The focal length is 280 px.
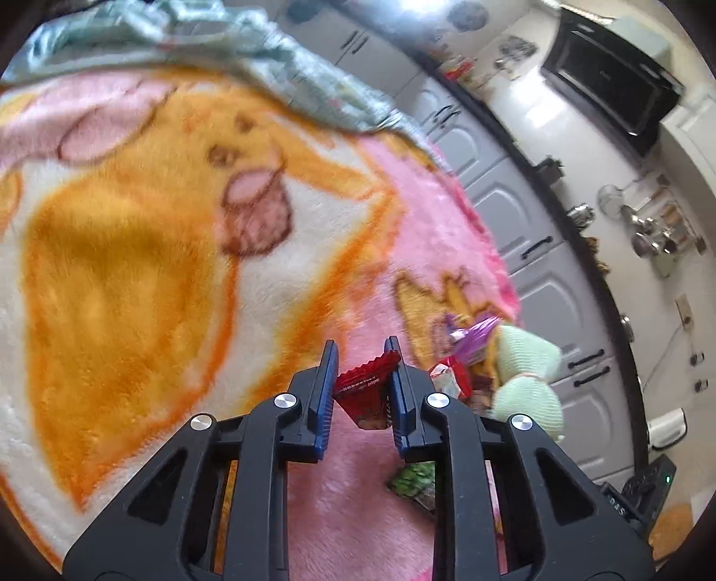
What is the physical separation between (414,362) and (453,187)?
14.49 inches

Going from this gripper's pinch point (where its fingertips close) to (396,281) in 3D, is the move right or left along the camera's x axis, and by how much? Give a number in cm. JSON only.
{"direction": "right", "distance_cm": 2.9}

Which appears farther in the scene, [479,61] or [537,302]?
[479,61]

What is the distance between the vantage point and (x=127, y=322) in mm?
82

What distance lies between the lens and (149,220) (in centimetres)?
10.5

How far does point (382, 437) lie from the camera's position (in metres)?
0.133

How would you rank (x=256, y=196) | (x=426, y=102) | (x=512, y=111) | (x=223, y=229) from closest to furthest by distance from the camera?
(x=223, y=229) → (x=256, y=196) → (x=426, y=102) → (x=512, y=111)

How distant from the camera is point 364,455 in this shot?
4.76 inches

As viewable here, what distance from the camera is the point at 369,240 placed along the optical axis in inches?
8.30

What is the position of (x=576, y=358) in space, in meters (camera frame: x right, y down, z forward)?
(0.664, 0.226, 0.621)

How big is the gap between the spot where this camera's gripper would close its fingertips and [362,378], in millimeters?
33

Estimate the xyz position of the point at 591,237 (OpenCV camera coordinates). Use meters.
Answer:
(1.048, -0.213, 0.893)

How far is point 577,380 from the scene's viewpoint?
606 millimetres

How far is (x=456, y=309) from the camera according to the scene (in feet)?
0.822

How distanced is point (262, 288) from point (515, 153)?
1054 millimetres

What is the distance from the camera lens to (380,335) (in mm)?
170

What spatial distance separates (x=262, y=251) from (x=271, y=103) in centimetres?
18.9

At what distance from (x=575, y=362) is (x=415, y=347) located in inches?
30.87

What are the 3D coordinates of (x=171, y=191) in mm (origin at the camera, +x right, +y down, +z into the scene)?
(-102, -51, 120)

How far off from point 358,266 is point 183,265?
11.3cm

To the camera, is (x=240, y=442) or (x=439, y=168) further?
(x=439, y=168)

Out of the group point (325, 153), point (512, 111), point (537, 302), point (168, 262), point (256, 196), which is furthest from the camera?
point (512, 111)

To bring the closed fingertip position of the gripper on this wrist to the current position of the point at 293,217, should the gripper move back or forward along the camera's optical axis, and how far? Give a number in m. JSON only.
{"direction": "forward", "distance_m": 0.041}

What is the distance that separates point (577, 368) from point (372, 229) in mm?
820

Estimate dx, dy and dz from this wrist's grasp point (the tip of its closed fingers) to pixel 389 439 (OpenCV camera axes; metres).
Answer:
(0.017, 0.051, 0.004)

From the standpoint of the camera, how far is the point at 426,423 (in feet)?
0.235
